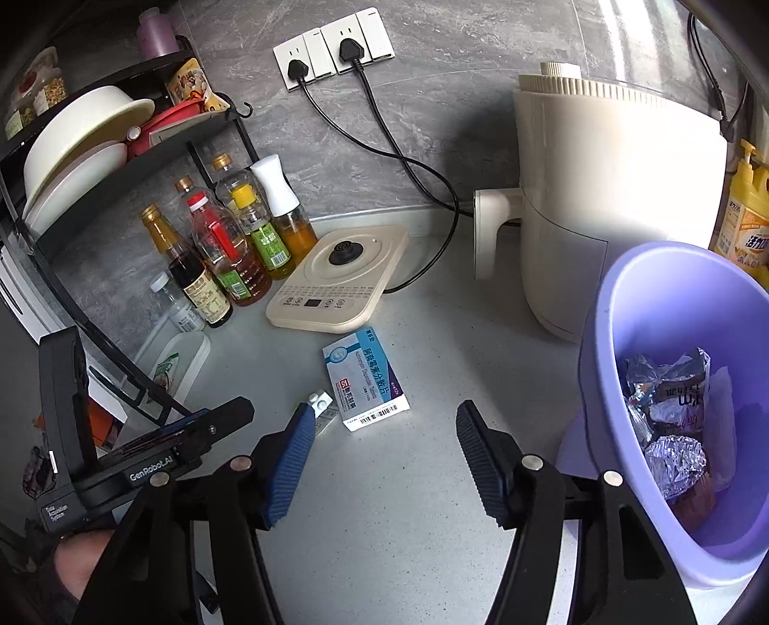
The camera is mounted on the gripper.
Operator: Ignore everything else; how wide is the box?
Robot: 6.3 centimetres.
Operator: Compare the depth of the white appliance at (335, 289) and the box; which is closer to the camera?
Robot: The box.
